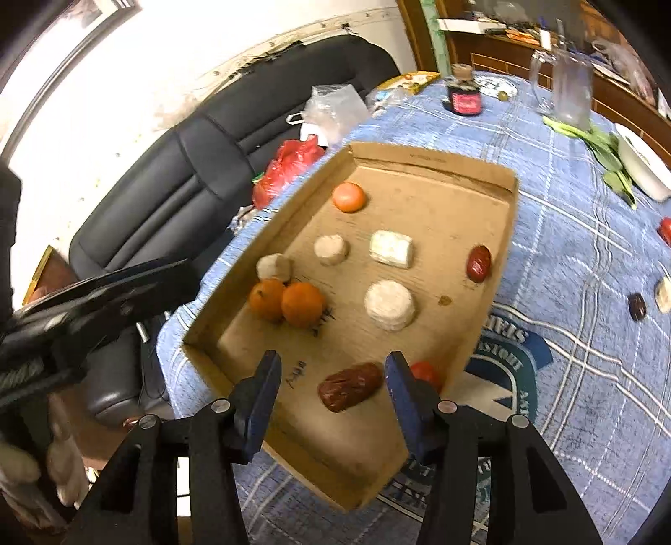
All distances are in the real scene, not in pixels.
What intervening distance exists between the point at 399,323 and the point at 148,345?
0.995 meters

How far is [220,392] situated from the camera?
0.173 metres

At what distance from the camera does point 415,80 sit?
2.709ft

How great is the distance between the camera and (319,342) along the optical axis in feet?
0.661

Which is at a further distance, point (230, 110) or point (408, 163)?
point (230, 110)

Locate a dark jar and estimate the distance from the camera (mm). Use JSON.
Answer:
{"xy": [463, 98], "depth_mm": 277}

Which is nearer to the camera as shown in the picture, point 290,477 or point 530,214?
point 290,477

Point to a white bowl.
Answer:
(641, 166)

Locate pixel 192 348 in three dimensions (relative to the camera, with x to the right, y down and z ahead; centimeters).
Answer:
(-13.1, 5.5, 21.4)

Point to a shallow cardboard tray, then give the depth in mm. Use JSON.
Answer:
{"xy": [424, 161], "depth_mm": 240}

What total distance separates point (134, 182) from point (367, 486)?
1.168m

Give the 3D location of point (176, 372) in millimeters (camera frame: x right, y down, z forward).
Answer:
(-161, 87, 224)

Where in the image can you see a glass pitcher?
(570, 87)

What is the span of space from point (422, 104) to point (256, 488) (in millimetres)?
552

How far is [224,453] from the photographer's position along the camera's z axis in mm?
55

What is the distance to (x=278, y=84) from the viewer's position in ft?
2.559

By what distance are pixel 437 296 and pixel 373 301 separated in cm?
5.6

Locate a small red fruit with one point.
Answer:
[424, 372]

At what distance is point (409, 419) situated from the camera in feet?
0.254

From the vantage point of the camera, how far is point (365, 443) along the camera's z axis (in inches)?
6.04

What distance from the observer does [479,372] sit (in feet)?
0.497

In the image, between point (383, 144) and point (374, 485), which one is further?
point (383, 144)
